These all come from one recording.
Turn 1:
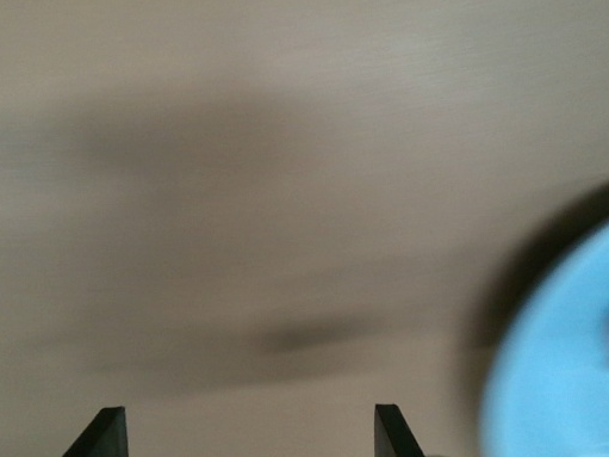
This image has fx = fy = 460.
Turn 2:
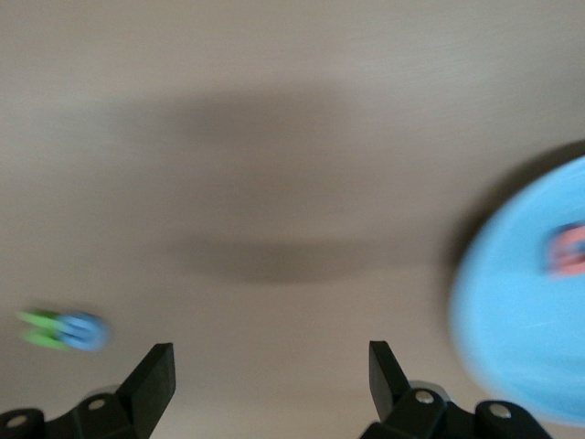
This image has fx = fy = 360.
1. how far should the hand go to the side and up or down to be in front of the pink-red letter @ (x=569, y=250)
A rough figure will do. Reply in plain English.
To face the pink-red letter @ (x=569, y=250) head-on, the hand should translate 19 centimeters right and 3 centimeters up.
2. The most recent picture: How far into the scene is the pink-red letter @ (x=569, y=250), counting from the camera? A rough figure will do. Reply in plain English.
In camera coordinates, the pink-red letter @ (x=569, y=250) has a depth of 23 centimeters.
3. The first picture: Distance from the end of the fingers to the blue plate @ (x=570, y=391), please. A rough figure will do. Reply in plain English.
The gap between the jaw tips and the blue plate @ (x=570, y=391) is about 15 centimeters.
